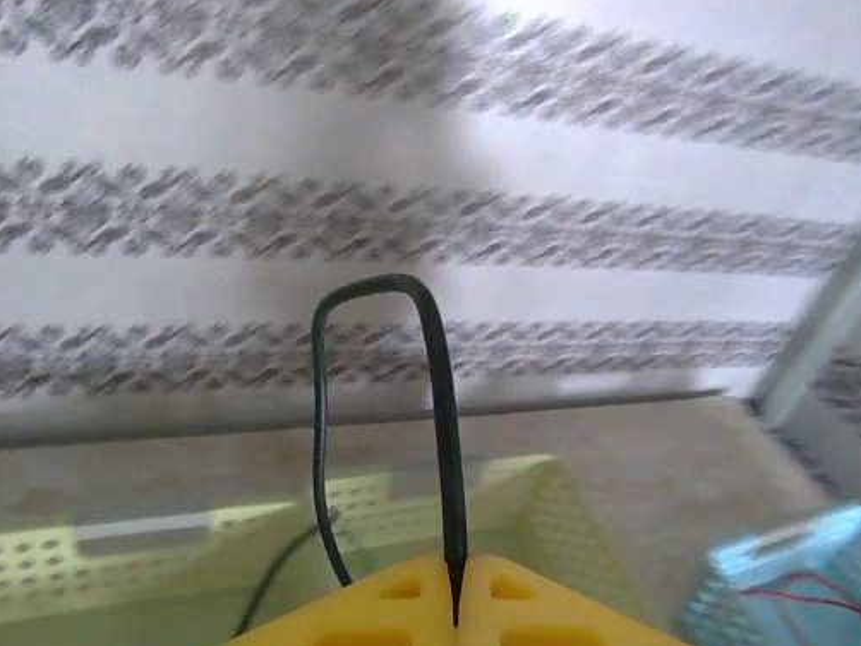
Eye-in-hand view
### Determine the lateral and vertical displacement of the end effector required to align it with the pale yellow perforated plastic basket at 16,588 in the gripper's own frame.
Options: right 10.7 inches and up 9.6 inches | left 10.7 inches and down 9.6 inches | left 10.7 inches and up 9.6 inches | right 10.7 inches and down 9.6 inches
left 10.7 inches and down 9.6 inches

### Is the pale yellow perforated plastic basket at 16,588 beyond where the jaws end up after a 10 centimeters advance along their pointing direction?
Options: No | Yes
Yes

